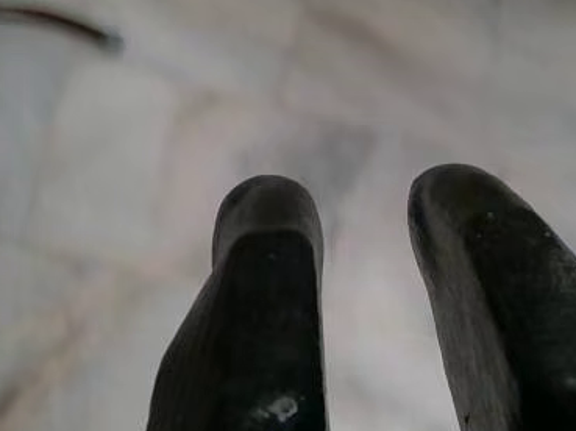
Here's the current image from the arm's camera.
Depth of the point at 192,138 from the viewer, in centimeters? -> 81.2cm
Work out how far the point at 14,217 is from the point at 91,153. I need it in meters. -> 0.121m
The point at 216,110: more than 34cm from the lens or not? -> yes
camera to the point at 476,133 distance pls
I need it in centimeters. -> 84.1cm
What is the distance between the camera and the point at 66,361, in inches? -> 27.9in
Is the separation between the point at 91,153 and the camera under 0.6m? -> no
